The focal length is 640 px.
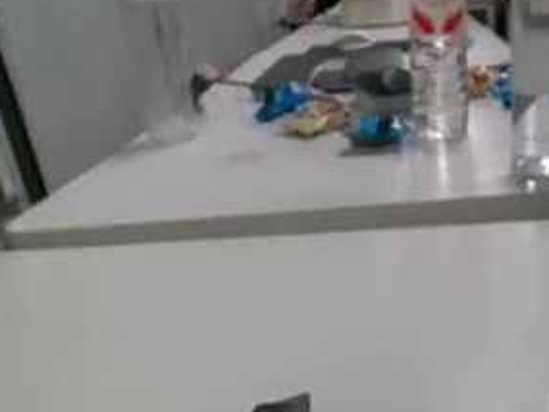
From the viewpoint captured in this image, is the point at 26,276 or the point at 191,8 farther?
the point at 191,8

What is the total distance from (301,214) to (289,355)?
0.210 m

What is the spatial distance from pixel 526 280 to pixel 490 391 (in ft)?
0.360

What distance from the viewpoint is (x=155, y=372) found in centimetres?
33.2

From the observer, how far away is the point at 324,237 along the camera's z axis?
46.1cm

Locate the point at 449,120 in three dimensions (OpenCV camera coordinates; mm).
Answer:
(183, -89, 650)

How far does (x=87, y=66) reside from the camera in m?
2.267

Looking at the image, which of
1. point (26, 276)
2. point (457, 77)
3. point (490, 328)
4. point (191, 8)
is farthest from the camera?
point (191, 8)

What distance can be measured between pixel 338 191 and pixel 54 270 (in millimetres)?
229

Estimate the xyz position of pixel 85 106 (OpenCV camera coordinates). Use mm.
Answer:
(-596, -315, 2241)

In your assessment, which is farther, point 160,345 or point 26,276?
point 26,276

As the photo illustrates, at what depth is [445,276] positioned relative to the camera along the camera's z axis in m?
0.377

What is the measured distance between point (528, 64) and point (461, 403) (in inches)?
13.09

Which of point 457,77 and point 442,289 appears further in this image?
point 457,77

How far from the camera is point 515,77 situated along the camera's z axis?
1.692ft

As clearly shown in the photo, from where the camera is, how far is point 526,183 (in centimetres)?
50.1

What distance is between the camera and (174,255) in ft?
1.545

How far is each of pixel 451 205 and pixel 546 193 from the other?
0.249ft

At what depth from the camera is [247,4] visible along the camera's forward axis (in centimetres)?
425.1

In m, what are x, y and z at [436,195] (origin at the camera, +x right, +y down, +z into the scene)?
(0.132, -0.009, 0.507)

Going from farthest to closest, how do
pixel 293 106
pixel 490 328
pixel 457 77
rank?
pixel 293 106
pixel 457 77
pixel 490 328

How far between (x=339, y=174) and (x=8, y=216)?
0.301m

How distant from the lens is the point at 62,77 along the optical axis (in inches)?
83.55
